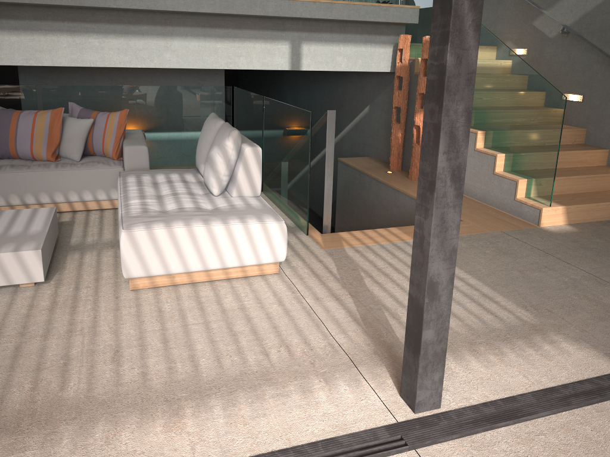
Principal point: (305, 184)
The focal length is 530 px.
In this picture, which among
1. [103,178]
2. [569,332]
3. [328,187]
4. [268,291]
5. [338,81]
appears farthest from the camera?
[338,81]

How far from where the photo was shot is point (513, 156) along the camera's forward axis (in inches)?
194

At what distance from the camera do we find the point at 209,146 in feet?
13.7

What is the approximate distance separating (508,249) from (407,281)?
1095mm

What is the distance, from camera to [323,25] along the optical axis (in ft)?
20.1

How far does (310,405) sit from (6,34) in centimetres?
475

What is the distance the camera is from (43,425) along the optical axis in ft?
6.59

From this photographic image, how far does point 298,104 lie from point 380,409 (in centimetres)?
864

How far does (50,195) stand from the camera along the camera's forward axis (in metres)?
4.43

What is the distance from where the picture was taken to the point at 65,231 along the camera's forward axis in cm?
410

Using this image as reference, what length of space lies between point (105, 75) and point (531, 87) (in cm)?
524

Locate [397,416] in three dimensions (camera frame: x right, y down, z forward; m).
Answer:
(0.37, 0.94, 2.12)

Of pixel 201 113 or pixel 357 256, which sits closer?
pixel 357 256

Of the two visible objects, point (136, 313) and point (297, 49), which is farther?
point (297, 49)

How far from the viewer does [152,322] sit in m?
2.78

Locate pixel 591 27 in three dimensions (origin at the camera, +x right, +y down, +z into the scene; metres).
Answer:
(3.05, -1.68, 5.61)

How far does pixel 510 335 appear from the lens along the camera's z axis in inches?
109

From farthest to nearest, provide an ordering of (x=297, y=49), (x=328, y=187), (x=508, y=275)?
(x=297, y=49) → (x=328, y=187) → (x=508, y=275)

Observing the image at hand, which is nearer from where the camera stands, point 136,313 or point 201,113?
point 136,313

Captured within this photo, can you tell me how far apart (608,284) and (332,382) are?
2.16 meters

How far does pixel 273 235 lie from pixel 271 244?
0.06m

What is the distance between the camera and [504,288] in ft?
10.9

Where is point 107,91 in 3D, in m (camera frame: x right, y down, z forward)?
(-2.24, -1.05, 5.98)
